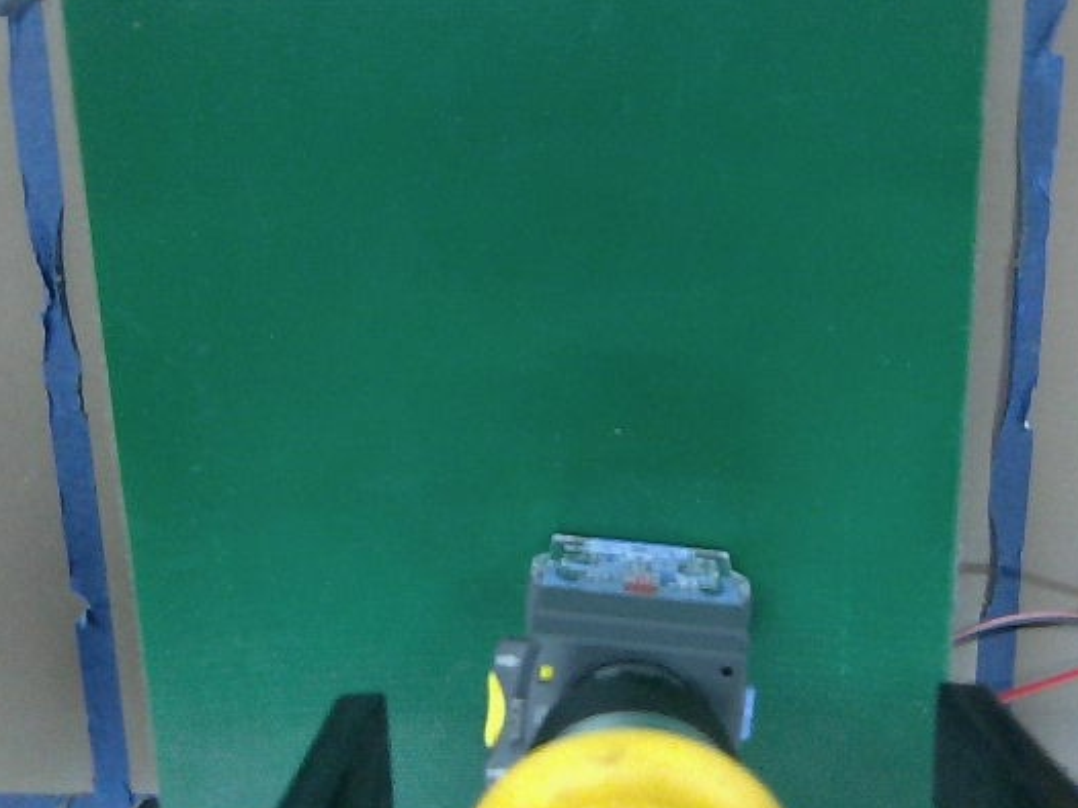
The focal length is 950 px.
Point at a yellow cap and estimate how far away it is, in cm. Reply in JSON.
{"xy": [607, 796], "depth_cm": 12.5}
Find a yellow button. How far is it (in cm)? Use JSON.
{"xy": [492, 729], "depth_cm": 17.0}
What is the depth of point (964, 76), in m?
0.154
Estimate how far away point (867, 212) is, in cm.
15.8
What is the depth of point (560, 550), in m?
0.168
